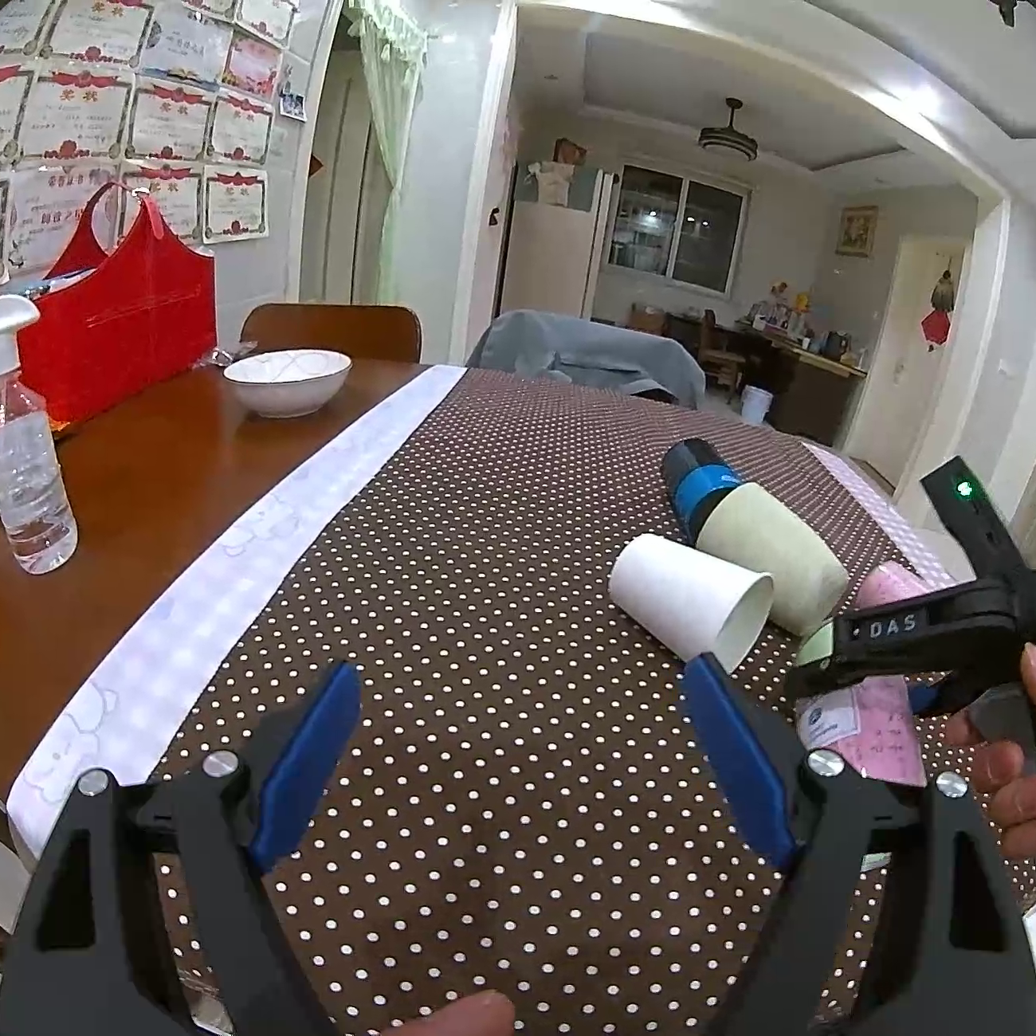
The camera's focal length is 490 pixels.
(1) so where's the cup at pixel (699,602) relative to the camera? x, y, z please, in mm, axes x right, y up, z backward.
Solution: [98, -38, -254]
